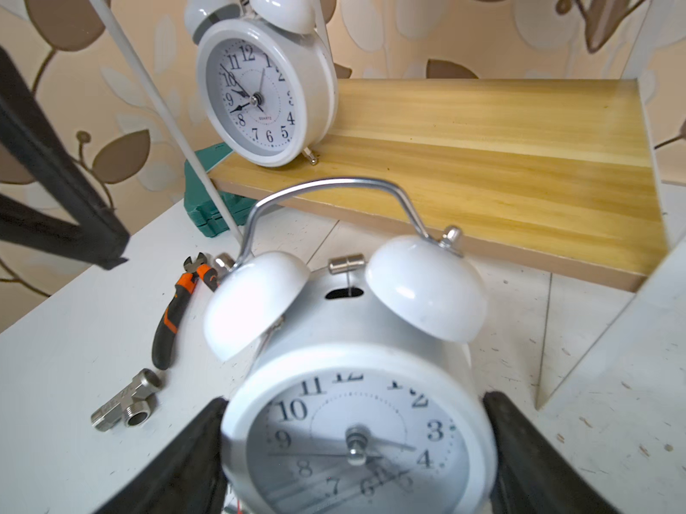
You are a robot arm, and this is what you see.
From the viewpoint of this photo, the surface at (627,18) is 0.306 m away.
The camera depth at the surface at (546,467) is 0.063 m.
A string stretched from the surface at (627,18) to the surface at (59,474) would measure 0.713 m.
Looking at the surface at (183,213) and the surface at (513,135), the one further back is the surface at (183,213).
The difference in camera distance, the surface at (23,384) minus the surface at (651,300), is 0.221 m.
From the lens, the surface at (59,474) is about 0.266 m away.
The segment joining the surface at (513,135) and the surface at (651,300) has a length of 0.126 m.
